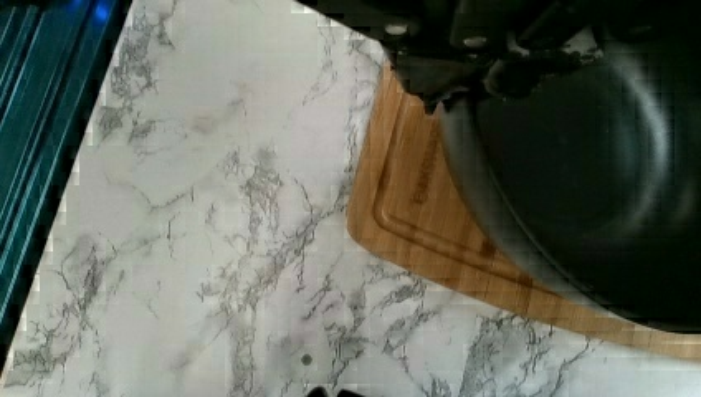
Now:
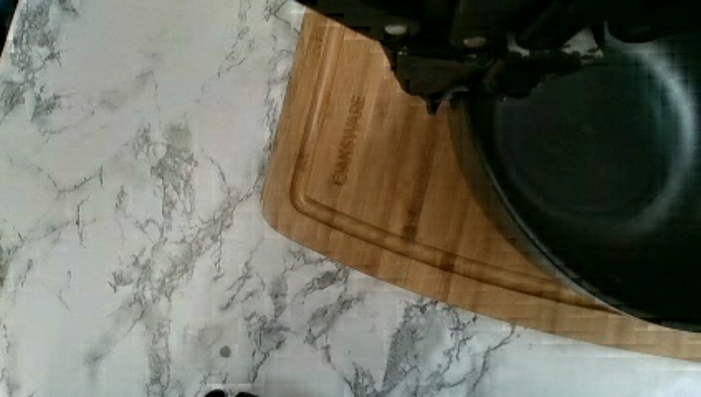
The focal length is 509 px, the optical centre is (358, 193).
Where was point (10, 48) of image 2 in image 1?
[111, 78]
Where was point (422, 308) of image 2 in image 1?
[498, 323]
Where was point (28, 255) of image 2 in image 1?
[121, 266]
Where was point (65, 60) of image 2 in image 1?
[161, 88]
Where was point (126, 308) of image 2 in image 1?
[212, 317]
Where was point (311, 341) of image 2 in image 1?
[389, 352]
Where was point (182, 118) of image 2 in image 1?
[270, 142]
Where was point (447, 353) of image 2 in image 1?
[523, 366]
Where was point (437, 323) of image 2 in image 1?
[513, 337]
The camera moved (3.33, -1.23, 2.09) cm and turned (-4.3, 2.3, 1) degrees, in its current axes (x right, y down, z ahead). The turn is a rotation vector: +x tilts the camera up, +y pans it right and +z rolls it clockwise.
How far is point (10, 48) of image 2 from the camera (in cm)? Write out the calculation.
Match in image 1: (111, 78)
Lens distortion: small
Corrected for the turn = (111, 78) rotated by (4.3, -2.3, -1) degrees = (78, 39)
Parallax in x = 78 − 10 = 68 px
Pixels from centre = 78 − 358 = -280 px
Depth = (focal length × move right − pixels from centre × move ahead) / parallax = (509 × 3.33 − (-280) × 2.09) / 68 = (1694.97 − (-585.2)) / 68 = 2280.17 / 68 = 33.5 cm
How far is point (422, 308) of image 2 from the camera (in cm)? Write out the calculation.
Match in image 1: (498, 323)
Lens distortion: small
Corrected for the turn = (498, 323) rotated by (4.3, -2.3, -1) degrees = (476, 280)
Parallax in x = 476 − 422 = 54 px
Pixels from centre = 476 − 358 = 118 px
Depth = (focal length × move right − pixels from centre × move ahead) / parallax = (509 × 3.33 − 118 × 2.09) / 54 = (1694.97 − 246.62) / 54 = 1448.35 / 54 = 26.8 cm
